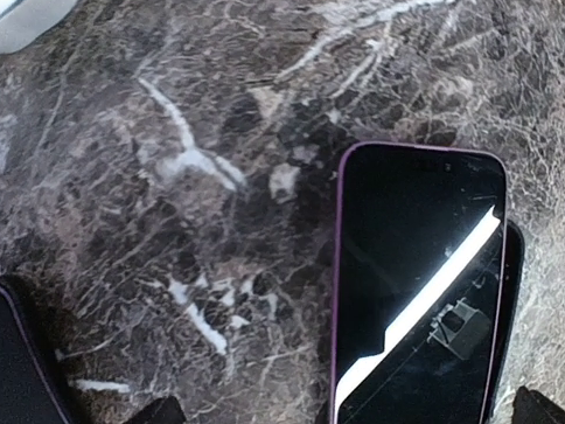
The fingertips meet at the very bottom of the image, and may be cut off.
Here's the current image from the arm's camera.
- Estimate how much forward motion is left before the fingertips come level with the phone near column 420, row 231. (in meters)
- 0.07 m more.
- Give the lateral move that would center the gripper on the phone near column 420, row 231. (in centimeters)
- I'd say 3 cm right.
